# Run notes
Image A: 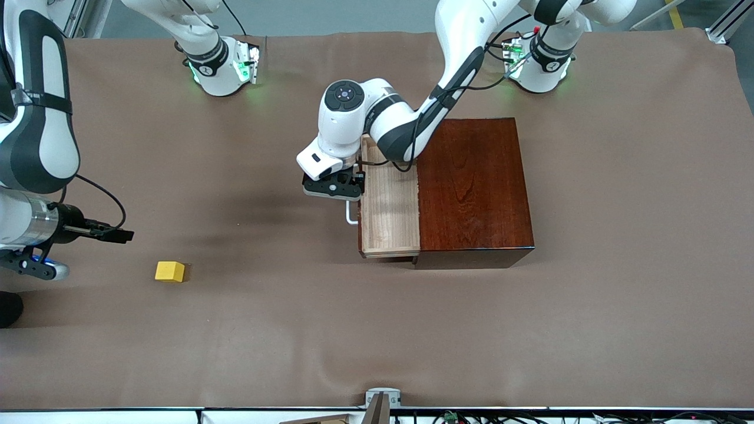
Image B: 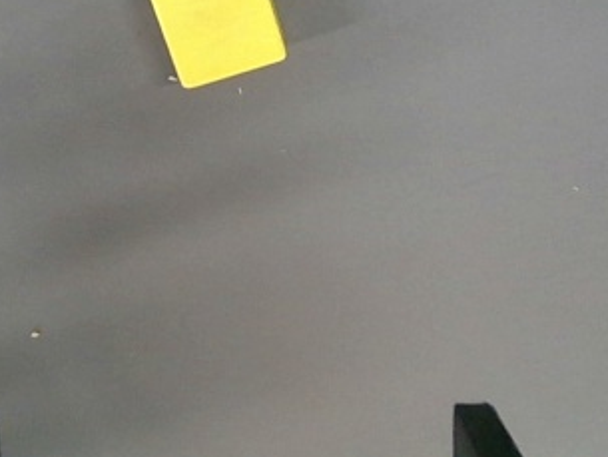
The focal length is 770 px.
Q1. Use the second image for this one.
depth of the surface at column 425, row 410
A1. 487 mm

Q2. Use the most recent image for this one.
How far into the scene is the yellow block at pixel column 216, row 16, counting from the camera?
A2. 334 mm

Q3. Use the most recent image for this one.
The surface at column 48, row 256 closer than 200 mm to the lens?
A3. no

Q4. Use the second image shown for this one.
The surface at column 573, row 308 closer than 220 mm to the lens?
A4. no

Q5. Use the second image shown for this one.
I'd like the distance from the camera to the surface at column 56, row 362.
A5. 461 mm

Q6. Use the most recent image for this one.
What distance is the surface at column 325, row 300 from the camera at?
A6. 451 mm

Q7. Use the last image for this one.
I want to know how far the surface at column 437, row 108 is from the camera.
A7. 405 mm

